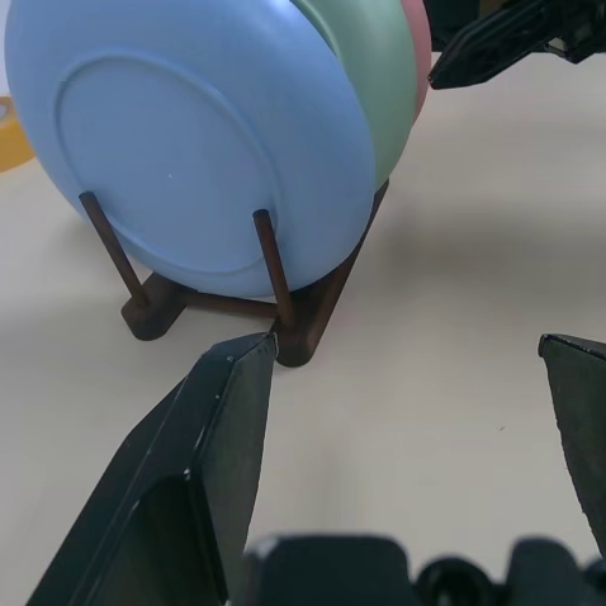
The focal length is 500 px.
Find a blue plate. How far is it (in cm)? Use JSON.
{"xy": [199, 113], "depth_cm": 19.4}
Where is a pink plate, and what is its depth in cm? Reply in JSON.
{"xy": [419, 31], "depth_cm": 26.0}
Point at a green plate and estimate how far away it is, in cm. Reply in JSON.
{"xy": [368, 34], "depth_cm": 22.6}
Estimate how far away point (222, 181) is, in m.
0.216
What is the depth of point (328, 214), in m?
0.227
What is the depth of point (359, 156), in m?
0.212
